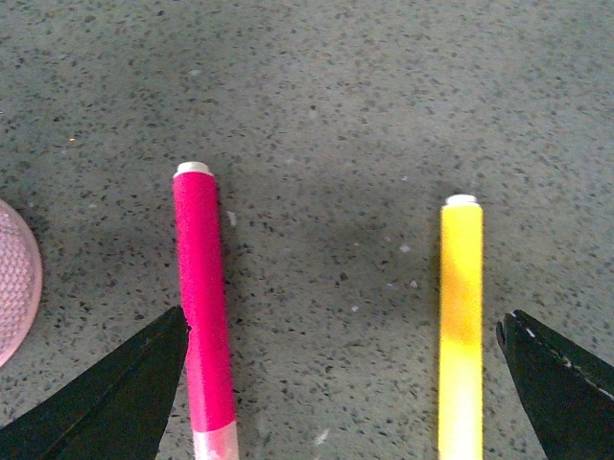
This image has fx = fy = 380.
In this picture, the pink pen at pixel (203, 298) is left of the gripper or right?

Left.

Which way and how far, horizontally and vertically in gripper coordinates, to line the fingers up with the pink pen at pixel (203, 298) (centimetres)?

4.6 centimeters left; 2.0 centimeters down.

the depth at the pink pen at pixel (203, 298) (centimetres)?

13.9 centimeters.

